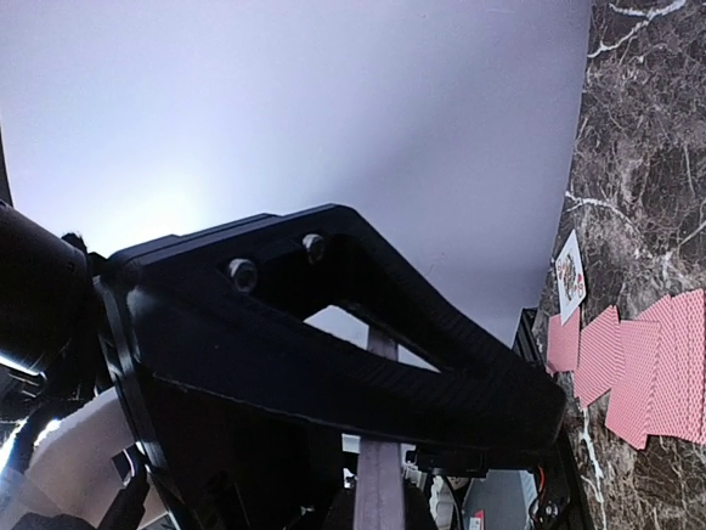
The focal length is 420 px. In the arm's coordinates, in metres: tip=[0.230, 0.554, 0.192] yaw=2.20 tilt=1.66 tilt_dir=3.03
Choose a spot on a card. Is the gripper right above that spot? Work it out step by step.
Card: pixel (571, 282)
Going straight down, the gripper lands at: (379, 504)
Error right in the picture ≈ 0.178 m
Error up in the picture ≈ 0.285 m
Picture right, in the arm's axes = (cos(yaw), sin(yaw)) = (cos(2.20), sin(2.20)) = (-0.589, 0.808)
Picture up, in the arm's axes = (-sin(yaw), cos(yaw)) = (-0.808, -0.589)
Move = error right × picture right + error up × picture up = 0.178 × (-0.589, 0.808) + 0.285 × (-0.808, -0.589) = (-0.335, -0.024) m
Target = tip + move = (0.230, 0.554) + (-0.335, -0.024) = (-0.105, 0.530) m
Length of the move = √((-0.335)² + (-0.024)²) = 0.336 m
Lined up (within 0.02 m)? 0.336 ≥ 0.02, so no
